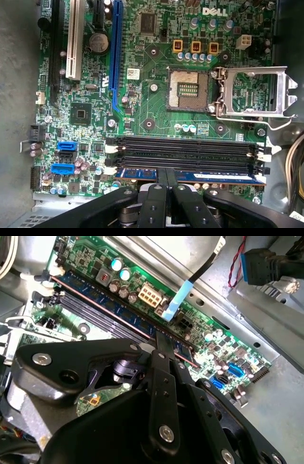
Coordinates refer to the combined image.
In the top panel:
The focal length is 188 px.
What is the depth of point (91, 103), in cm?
19.7
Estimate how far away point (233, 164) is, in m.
0.19
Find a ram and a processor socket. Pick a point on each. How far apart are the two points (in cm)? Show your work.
Ram: pixel (214, 176), depth ≈ 17.8 cm
Processor socket: pixel (189, 90), depth ≈ 19.5 cm
Offset in the image plane ≈ 8.6 cm
Depth offset = 19.5 − 17.8 = 1.7 cm
Straight-line distance = √(offset in the image plane² + depth offset²) = √(8.6² + 1.7²) = 8.8 cm
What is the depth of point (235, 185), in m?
0.20
